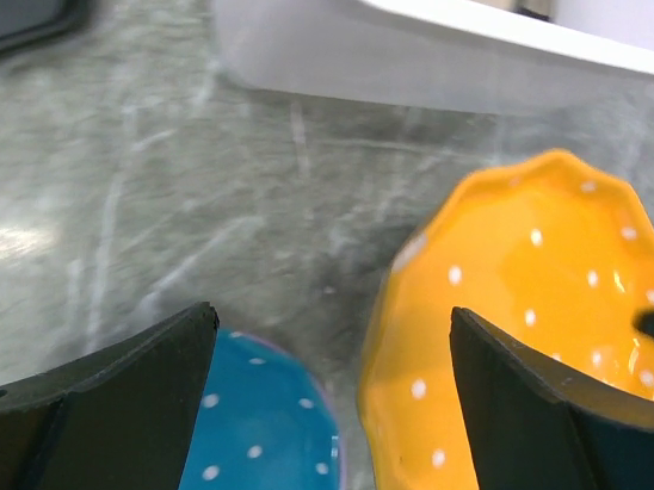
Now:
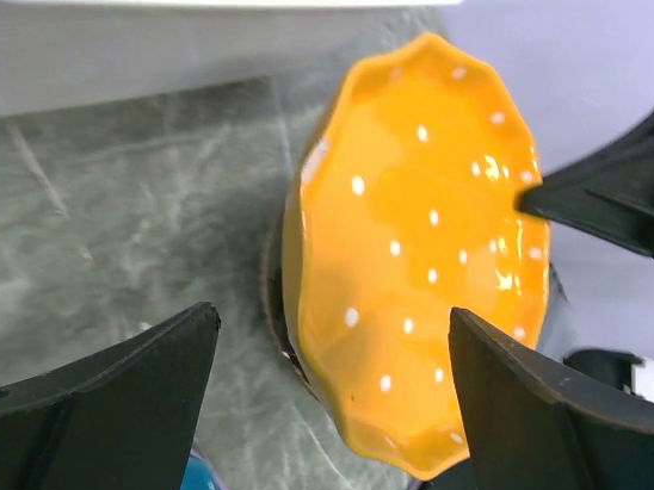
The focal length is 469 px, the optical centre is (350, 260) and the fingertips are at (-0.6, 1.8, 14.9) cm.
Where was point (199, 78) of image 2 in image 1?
[439, 101]
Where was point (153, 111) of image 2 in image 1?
[395, 119]
